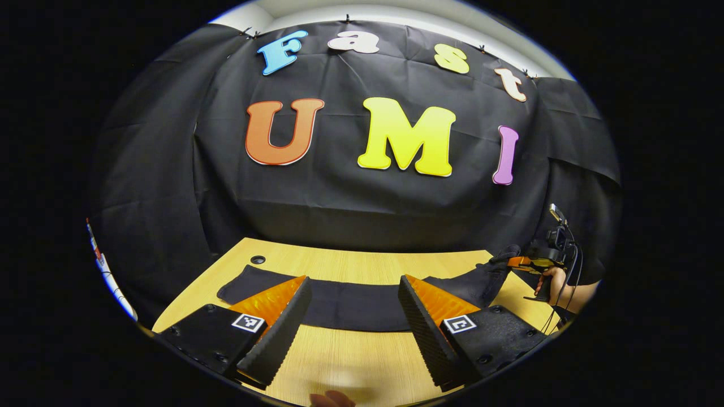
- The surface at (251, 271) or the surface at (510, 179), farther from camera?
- The surface at (510, 179)
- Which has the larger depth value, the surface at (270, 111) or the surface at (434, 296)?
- The surface at (270, 111)
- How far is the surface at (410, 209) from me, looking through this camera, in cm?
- 61.4 centimeters
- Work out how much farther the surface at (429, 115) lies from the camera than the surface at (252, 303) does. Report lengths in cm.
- 42.7 centimeters
